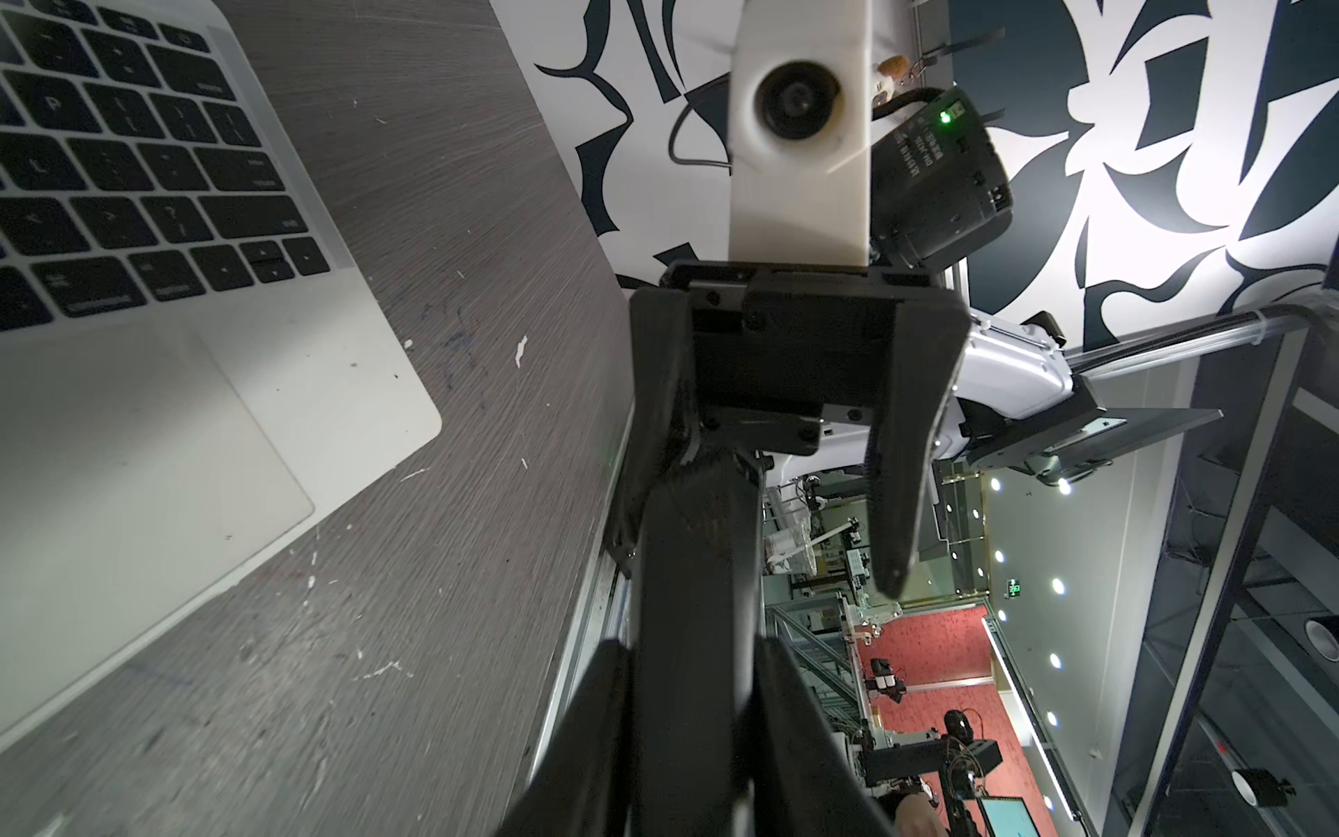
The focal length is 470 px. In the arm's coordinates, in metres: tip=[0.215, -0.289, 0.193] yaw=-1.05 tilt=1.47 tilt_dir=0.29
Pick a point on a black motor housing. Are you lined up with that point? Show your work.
Black motor housing: at (935, 165)
Where the gripper would land if lowered straight down: (143, 772)
Gap right in the image ≈ 0.000 m
Gap up in the image ≈ 0.160 m
Image right, in the arm's axes = (cos(yaw), sin(yaw)) = (cos(-1.05), sin(-1.05)) = (0.498, -0.867)
Image up, in the arm's axes = (-sin(yaw), cos(yaw)) = (0.867, 0.498)
Move = gap right · image right + gap up · image up = 0.000 · (0.498, -0.867) + 0.160 · (0.867, 0.498) = (0.139, 0.080) m
Target = tip + move = (0.215, -0.289) + (0.139, 0.080) = (0.354, -0.209) m
Length of the move = √(0.139² + 0.080²) = 0.160 m
Lined up (within 0.02 m)? 0.160 ≥ 0.02, so no
